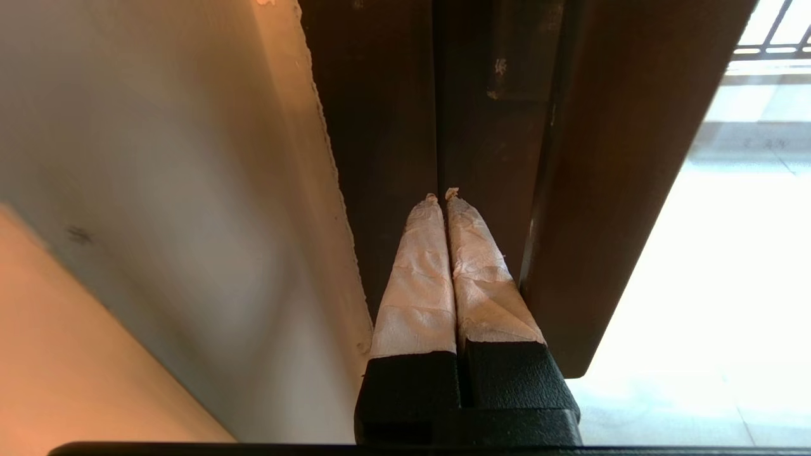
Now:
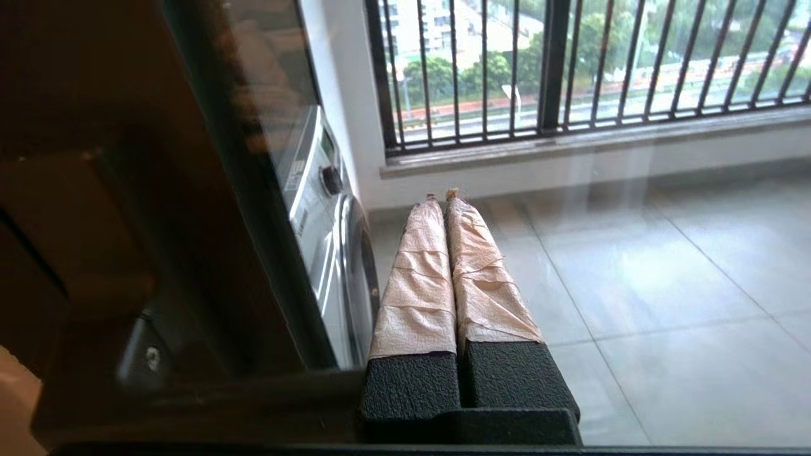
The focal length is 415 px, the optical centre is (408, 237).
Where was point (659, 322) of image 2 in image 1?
[760, 271]
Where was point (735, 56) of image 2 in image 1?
out of view
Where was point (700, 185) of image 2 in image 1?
out of view
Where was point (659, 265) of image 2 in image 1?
[769, 213]
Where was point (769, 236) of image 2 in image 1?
out of view
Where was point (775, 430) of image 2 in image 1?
out of view
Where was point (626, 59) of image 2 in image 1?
out of view
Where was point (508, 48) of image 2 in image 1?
out of view
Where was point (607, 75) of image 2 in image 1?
out of view
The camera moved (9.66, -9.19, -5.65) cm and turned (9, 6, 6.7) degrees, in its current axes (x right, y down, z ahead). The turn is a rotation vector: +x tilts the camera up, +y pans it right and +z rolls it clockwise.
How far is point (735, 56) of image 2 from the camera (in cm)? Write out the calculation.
Same point in image 1: out of view, so can't triangulate
Estimated depth: about 165.9 cm
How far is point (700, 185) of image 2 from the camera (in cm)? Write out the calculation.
Same point in image 1: out of view, so can't triangulate
Estimated depth: about 175.1 cm
